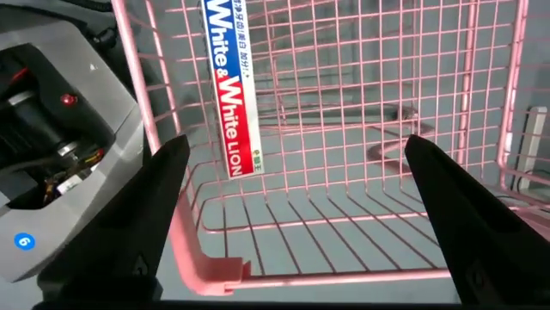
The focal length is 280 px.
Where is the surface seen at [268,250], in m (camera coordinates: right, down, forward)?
(0.001, 0.335, 1.017)

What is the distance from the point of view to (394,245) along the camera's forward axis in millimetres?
1022

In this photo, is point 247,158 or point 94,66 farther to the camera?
point 94,66

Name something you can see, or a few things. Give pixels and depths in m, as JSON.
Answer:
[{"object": "cart", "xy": [207, 267], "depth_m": 0.225}]

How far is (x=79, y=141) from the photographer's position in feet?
2.372

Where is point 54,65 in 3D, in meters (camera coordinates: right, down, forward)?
(-0.472, -0.201, 0.633)

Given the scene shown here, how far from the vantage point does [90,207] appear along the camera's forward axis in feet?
2.352

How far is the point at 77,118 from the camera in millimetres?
680

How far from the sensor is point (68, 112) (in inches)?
26.47

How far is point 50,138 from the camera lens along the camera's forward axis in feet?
2.328

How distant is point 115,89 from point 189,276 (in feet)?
1.919

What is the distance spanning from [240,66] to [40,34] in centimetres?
59.8

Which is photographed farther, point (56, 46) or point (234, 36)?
point (56, 46)

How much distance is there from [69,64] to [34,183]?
430mm

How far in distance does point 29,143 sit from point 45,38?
0.876 ft

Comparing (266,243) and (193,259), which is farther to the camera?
(266,243)

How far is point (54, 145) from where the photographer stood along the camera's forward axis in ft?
2.363

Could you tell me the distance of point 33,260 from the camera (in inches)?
29.78
